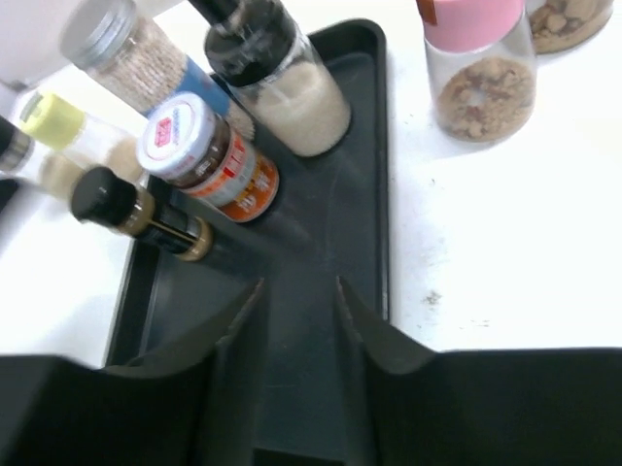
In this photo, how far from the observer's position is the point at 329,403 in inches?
9.37

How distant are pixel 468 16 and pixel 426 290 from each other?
14.8 cm

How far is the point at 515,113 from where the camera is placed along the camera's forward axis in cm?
22.7

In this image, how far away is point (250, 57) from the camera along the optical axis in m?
0.225

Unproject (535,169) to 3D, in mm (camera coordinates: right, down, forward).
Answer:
(135, -41, 230)

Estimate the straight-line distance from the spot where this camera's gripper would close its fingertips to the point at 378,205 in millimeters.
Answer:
126

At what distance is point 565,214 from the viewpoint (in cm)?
21.4

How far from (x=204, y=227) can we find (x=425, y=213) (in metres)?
0.185

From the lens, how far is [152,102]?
0.277 metres

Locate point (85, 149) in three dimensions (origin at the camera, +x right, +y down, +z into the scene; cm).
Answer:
(-22.4, -8.6, 37.2)

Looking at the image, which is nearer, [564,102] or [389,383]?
[389,383]

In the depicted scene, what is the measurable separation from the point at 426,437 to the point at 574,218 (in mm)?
223

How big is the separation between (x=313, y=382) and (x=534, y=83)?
22.6cm

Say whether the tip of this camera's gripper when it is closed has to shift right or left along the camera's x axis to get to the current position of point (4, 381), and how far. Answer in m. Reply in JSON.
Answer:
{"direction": "left", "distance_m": 0.022}

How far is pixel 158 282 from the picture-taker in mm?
349

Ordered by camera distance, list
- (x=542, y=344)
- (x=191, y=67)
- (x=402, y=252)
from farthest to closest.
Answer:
(x=191, y=67) → (x=402, y=252) → (x=542, y=344)

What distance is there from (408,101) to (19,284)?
0.498 m

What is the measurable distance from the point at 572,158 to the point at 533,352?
9.31 inches

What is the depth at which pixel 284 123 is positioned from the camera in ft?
0.901

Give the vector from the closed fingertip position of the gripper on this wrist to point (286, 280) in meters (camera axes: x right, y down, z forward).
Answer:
(-0.015, 0.013, 0.136)

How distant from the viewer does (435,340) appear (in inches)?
8.78

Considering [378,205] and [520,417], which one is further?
[378,205]

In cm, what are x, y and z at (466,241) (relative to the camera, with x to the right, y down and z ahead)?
(9.5, 0.3, 23.4)

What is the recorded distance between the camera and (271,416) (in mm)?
253

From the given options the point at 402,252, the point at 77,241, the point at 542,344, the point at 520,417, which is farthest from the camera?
the point at 77,241

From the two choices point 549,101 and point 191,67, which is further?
point 191,67

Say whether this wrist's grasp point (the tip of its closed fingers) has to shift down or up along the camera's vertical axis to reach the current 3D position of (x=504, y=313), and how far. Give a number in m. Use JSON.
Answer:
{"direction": "down", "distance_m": 0.023}
